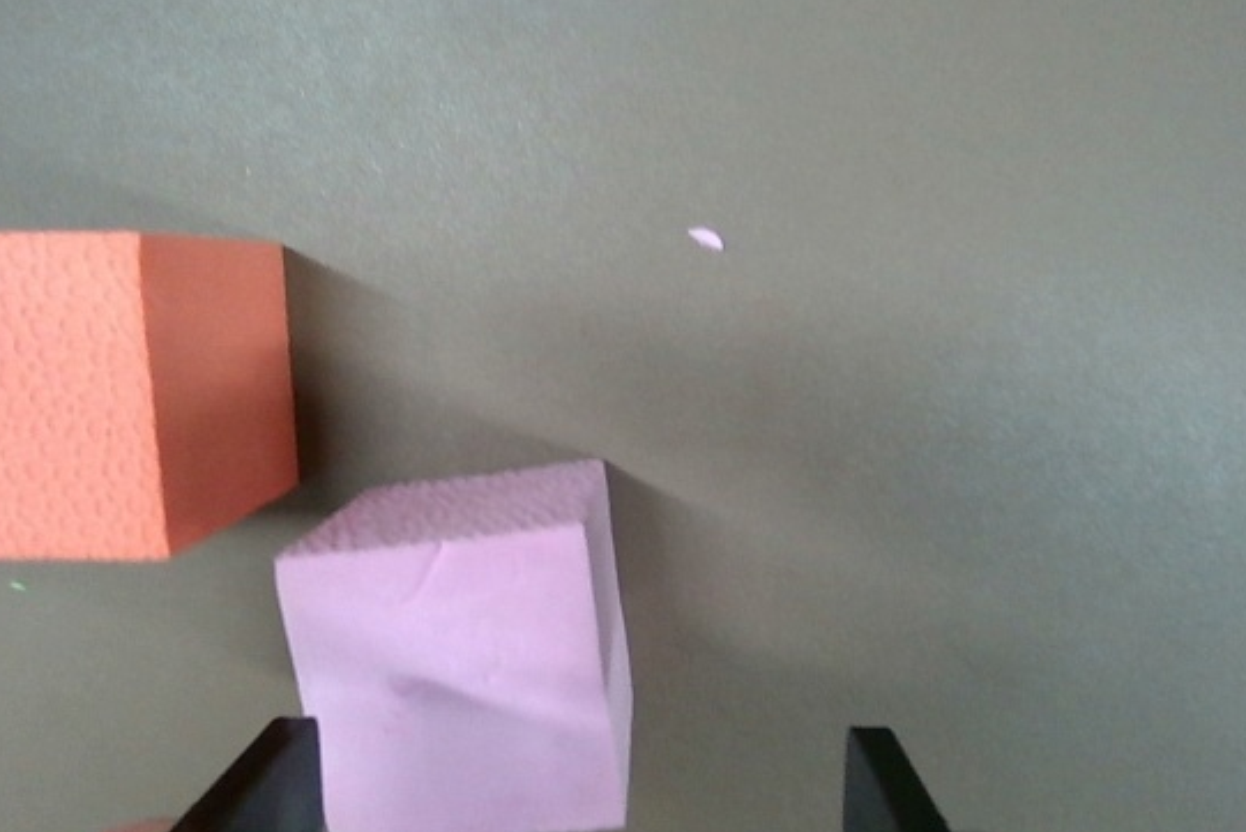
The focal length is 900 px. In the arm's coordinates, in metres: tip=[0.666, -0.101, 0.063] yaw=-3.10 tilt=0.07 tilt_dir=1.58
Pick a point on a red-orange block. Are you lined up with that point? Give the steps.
Red-orange block: at (93, 379)
Going straight down, the gripper lands at: (587, 746)
Gap right in the image ≈ -0.086 m
Gap up in the image ≈ 0.074 m
Image right, in the arm's axes = (cos(yaw), sin(yaw)) = (cos(-3.10), sin(-3.10)) = (-0.999, -0.042)
Image up, in the arm's axes = (-sin(yaw), cos(yaw)) = (0.042, -0.999)
Move = gap right * image right + gap up * image up = -0.086 * (-0.999, -0.042) + 0.074 * (0.042, -0.999) = (0.089, -0.070) m
Target = tip + move = (0.666, -0.101) + (0.089, -0.070) = (0.755, -0.171) m
Distance to move = sqrt(0.089^2 + (-0.070)^2) = 0.113 m
Lined up (within 0.02 m)? 0.113 >= 0.02, so no
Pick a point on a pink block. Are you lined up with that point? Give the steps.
Pink block: at (452, 609)
Going straight down, the gripper lands at: (587, 746)
Gap right in the image ≈ -0.025 m
Gap up in the image ≈ 0.029 m
Image right, in the arm's axes = (cos(yaw), sin(yaw)) = (cos(-3.10), sin(-3.10)) = (-0.999, -0.042)
Image up, in the arm's axes = (-sin(yaw), cos(yaw)) = (0.042, -0.999)
Move = gap right * image right + gap up * image up = -0.025 * (-0.999, -0.042) + 0.029 * (0.042, -0.999) = (0.026, -0.028) m
Target = tip + move = (0.666, -0.101) + (0.026, -0.028) = (0.692, -0.129) m
Distance to move = sqrt(0.026^2 + (-0.028)^2) = 0.038 m
Lined up (within 0.02 m)? 0.038 >= 0.02, so no
